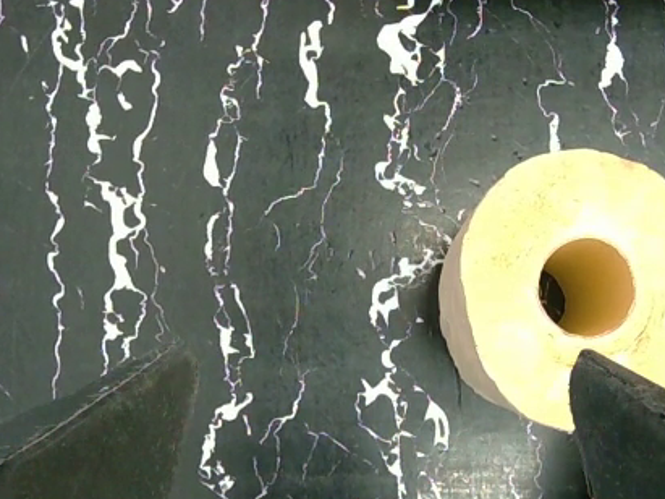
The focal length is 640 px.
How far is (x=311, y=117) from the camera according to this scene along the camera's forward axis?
1.225ft

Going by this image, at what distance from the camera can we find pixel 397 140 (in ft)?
1.208

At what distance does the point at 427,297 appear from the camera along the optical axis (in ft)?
1.167

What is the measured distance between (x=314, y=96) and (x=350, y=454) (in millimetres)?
205

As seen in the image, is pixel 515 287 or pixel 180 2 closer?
pixel 515 287

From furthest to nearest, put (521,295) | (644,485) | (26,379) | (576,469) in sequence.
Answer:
(26,379)
(576,469)
(521,295)
(644,485)

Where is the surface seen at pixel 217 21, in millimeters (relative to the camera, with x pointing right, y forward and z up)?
(-67, 385, 133)

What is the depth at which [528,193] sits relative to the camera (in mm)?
253

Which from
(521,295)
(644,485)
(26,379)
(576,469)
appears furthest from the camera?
(26,379)

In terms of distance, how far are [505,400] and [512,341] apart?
0.082ft

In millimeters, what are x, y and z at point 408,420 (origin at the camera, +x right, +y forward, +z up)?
(43, 348, -95)

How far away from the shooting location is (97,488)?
105 millimetres

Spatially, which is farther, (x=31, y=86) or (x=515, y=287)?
(x=31, y=86)

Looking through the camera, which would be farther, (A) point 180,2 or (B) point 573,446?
(A) point 180,2

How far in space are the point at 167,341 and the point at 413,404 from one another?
142 millimetres

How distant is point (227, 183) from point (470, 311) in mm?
179

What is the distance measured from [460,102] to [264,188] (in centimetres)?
12.4

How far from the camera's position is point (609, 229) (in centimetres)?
24.8

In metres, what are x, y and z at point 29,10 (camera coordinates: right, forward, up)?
(-0.177, 0.393, 0.140)

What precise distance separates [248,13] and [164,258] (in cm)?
15.1

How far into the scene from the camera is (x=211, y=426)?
1.164ft

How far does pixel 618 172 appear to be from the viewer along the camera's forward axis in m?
0.251

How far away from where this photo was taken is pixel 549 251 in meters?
0.249
